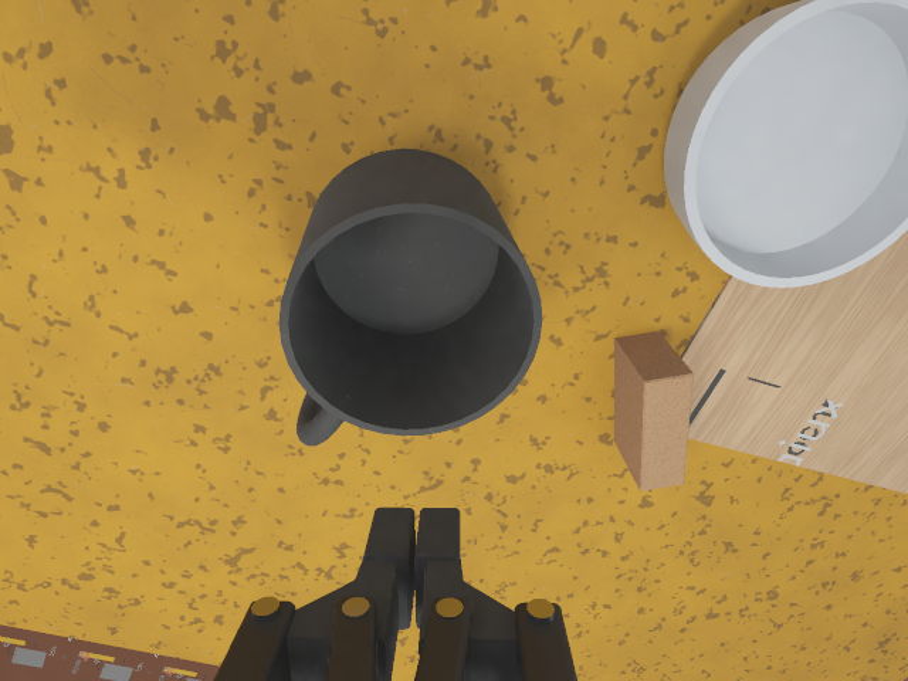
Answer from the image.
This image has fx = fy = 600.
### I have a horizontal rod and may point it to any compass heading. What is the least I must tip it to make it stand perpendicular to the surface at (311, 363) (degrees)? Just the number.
0

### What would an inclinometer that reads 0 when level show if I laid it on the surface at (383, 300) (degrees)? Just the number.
0

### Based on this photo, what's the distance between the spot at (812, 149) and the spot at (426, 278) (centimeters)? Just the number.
17.8

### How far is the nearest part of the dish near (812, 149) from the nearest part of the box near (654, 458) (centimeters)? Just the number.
4.5

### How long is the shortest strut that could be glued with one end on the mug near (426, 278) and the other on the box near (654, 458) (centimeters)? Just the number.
7.2

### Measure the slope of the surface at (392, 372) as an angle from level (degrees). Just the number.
90

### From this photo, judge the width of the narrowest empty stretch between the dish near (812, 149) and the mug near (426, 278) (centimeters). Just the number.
7.1

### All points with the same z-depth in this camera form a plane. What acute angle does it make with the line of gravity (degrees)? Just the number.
60

